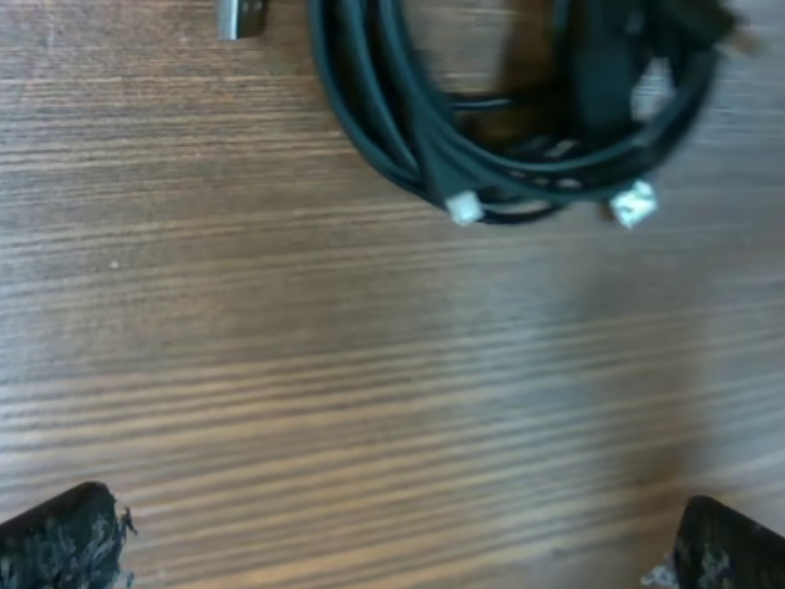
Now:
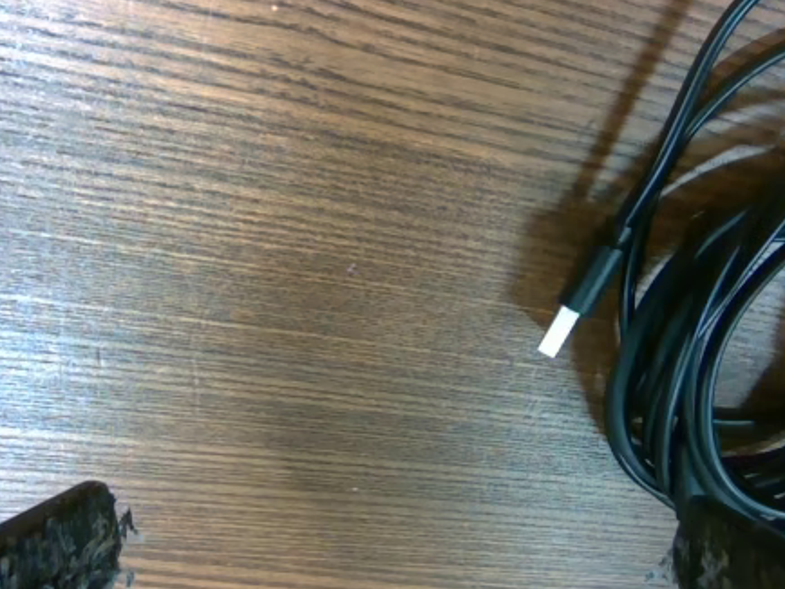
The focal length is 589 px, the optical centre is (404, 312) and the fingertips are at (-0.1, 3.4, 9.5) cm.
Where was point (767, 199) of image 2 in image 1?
out of view
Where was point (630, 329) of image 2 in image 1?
[320, 1]
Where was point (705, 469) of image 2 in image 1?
[447, 144]
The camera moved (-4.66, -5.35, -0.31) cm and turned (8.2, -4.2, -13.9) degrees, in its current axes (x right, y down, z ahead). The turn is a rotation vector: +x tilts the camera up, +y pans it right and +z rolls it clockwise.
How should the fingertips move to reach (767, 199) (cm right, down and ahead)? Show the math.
In image 1: out of view, so can't triangulate
Estimated depth ≈ 11.9 cm
Right of the camera = (x − centre x) × depth ÷ focal length = (767 − 404) × 11.9 ÷ 589 = 7.3 cm
Down from the camera = (y − centre y) × depth ÷ focal length = (199 − 312) × 11.9 ÷ 589 = -2.3 cm
Offset = (right, down, depth) − fingertips = (7.3, -2.3, 11.9) − (-0.1, 3.4, 9.5) = (7.4, -5.7, 2.4) cm
If I closed now, would that point be between the fingertips? no
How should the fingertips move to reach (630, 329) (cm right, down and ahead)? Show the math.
In image 1: (320, 1)
Lens distortion: small
Corrected for the turn = (320, 1) rotated by (-8.2, 4.2, 13.9) degrees = (429, 97)
Shift in y = 97 − 329 = -232 px
Pixels from centre = 97 − 312 = -215 px
Depth = (focal length × move down − pixels from centre × move ahead) ÷ shift = (589 × (-5.35) − (-215) × (-0.31)) ÷ (-232) = (-3151.15 − 66.65) ÷ (-232) = -3217.8 ÷ (-232) = 13.9 cm
Right of the camera = (x − centre x) × depth ÷ focal length = (630 − 404) × 13.9 ÷ 589 = 5.3 cm
Down from the camera = (y − centre y) × depth ÷ focal length = (329 − 312) × 13.9 ÷ 589 = 0.4 cm
Offset = (right, down, depth) − fingertips = (5.3, 0.4, 13.9) − (-0.1, 3.4, 9.5) = (5.4, -3.0, 4.4) cm
If I closed now, would that point be between the fingertips? no
